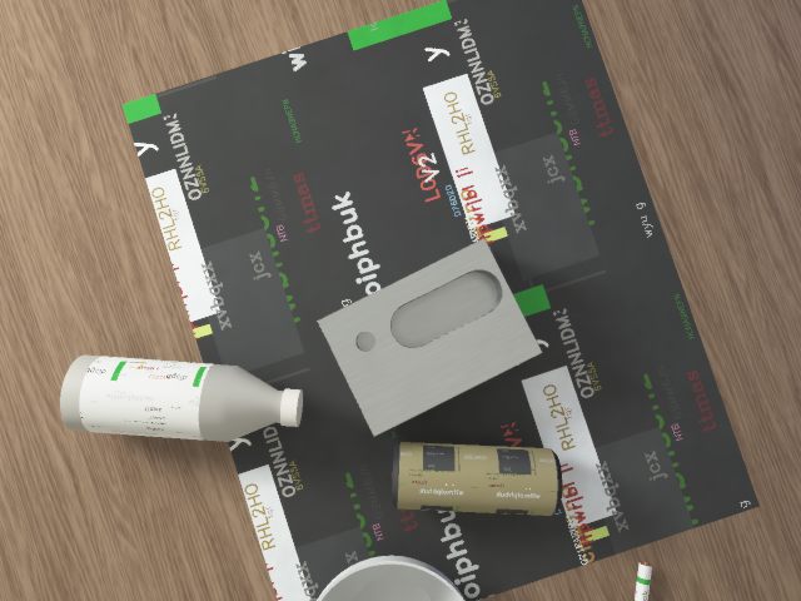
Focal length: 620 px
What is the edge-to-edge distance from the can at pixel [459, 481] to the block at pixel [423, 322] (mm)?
Approx. 16 millimeters.
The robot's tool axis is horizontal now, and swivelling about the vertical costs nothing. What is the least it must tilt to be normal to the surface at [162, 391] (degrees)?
Approx. 72°.
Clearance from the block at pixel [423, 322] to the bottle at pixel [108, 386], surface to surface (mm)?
Approx. 39 millimeters.
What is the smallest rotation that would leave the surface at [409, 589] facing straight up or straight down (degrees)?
Approx. 1°.
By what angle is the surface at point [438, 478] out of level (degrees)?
Approx. 9°.
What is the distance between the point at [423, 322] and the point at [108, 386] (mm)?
Approx. 254 millimeters.
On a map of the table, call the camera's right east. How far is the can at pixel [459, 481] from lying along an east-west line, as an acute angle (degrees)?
Approx. 3°.
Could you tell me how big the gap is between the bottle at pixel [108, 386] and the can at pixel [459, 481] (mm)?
Approx. 80 millimeters.
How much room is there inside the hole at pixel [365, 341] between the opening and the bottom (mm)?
Approx. 11 millimeters.
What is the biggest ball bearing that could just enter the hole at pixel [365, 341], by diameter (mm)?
Approx. 16 millimeters.
